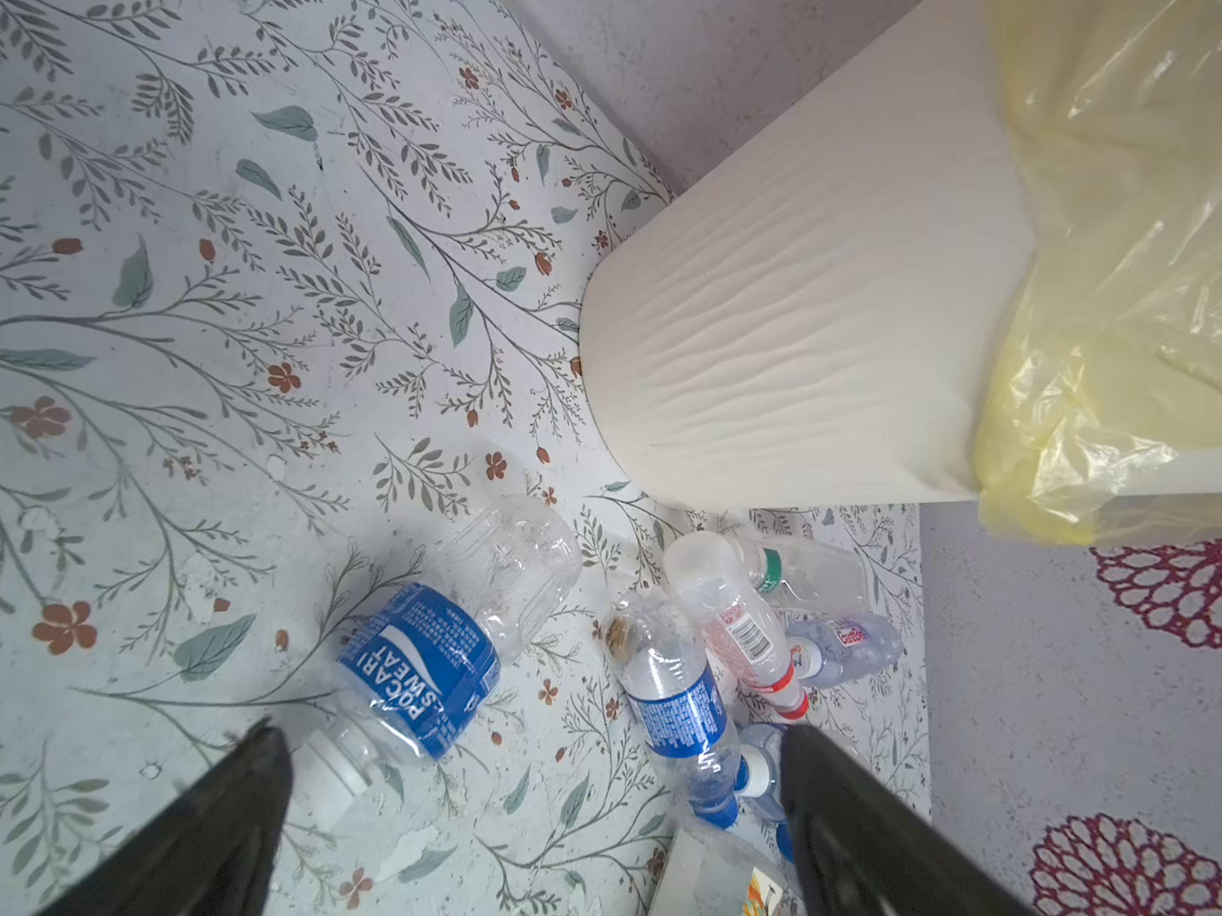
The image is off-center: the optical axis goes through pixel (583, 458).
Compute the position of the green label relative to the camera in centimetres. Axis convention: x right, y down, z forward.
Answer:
19.2, 7.7, 43.0
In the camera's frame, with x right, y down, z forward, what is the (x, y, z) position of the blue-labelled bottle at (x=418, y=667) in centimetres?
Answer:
-5.1, 8.1, 21.6
